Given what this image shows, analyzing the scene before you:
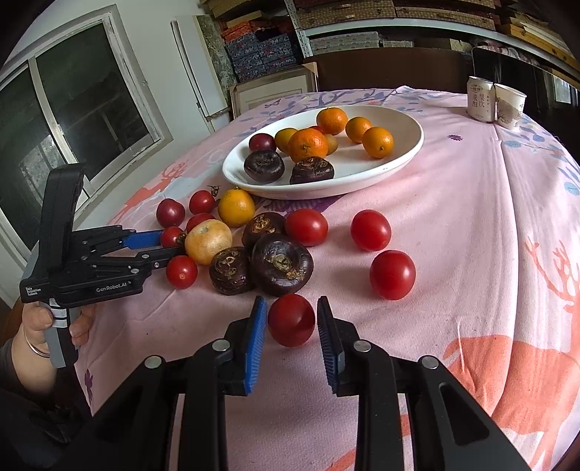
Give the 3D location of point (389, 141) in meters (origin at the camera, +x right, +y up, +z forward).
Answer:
(0.107, 0.103, 0.217)

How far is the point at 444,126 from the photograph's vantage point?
0.946 feet

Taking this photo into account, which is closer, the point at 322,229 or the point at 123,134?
the point at 322,229

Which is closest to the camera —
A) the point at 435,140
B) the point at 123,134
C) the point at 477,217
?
the point at 477,217

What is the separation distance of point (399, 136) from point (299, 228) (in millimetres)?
195

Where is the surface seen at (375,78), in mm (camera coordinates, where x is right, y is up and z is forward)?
(449, 840, 942)

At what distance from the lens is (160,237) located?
0.216 m

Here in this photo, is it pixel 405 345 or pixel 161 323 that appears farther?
pixel 161 323

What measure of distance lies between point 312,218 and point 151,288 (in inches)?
6.87

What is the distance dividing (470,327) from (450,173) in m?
0.178

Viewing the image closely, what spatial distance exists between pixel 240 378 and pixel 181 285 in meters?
0.136

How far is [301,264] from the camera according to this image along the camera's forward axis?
0.152 m

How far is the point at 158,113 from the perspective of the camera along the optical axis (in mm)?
1085

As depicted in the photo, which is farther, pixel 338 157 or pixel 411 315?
pixel 338 157

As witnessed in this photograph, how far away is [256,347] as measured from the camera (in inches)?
3.22

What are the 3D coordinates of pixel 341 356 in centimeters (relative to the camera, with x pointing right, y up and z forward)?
(1.7, -4.1, 6.8)

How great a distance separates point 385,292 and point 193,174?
0.377 metres

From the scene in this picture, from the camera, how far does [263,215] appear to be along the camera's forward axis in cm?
19.7

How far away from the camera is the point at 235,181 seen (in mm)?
226

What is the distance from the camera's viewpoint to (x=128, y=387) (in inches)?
1.82

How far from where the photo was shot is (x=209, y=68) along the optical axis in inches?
47.59

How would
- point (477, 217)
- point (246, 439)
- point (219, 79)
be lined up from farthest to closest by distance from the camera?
point (219, 79), point (477, 217), point (246, 439)

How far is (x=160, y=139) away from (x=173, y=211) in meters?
1.319
